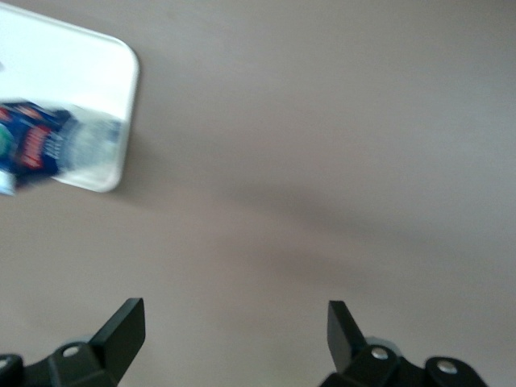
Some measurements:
Where is the milk located at (35, 150) relative to my fingertips, in my own frame? Answer: 8.4 inches left / 3.4 inches up / 6.3 inches forward
Still short of the tray located at (76, 60) after the jaws advance 20 inches straight ahead? Return a boolean. Answer: false
In the image from the wrist camera, what shift lines the gripper up on the tray located at (76, 60)? Answer: 9.6 inches left / 8.5 inches up
